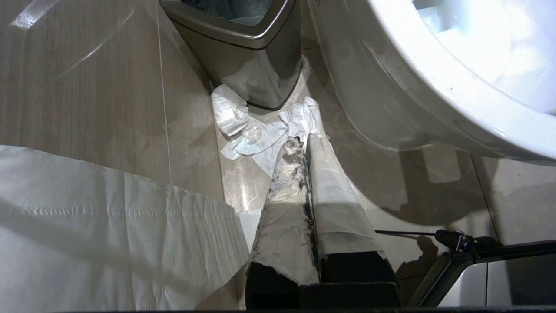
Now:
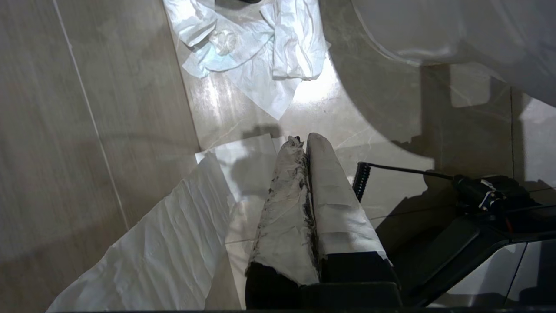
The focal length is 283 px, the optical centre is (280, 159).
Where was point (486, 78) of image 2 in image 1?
[453, 161]
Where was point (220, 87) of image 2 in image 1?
[246, 166]
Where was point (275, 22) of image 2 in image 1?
[289, 121]
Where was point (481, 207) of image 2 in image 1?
[458, 249]
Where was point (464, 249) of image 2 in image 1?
[441, 277]
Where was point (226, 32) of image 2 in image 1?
[254, 127]
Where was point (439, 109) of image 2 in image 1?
[420, 184]
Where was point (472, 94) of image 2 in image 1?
[444, 172]
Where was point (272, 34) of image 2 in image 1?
[287, 129]
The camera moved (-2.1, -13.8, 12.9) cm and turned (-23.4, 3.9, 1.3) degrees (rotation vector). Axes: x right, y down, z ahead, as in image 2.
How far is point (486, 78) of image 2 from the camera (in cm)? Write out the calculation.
Match in image 1: (453, 161)
Lens distortion: small
Without the rotation = (453, 161) rotated by (23.4, -3.9, -1.3) degrees = (440, 37)
Parallax in x = 440 - 486 = -46 px
Pixels from centre = 440 - 280 = 160 px
Depth = (focal length * move right - pixels from centre * move ahead) / parallax = (283 * (-2.1) - 160 * 12.9) / (-46) = (-594.3 - 2064) / (-46) = -2658.3 / (-46) = 57.8 cm
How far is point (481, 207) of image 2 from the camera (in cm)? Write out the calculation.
Match in image 1: (458, 249)
Lens distortion: small
Without the rotation = (458, 249) rotated by (23.4, -3.9, -1.3) degrees = (426, 126)
Parallax in y = 126 - 207 = -81 px
Pixels from centre = 126 - 159 = -33 px
Depth = (focal length * move down - pixels from centre * move ahead) / parallax = (283 * (-13.8) - (-33) * 12.9) / (-81) = (-3905.4 - (-425.7)) / (-81) = -3479.7 / (-81) = 43.0 cm
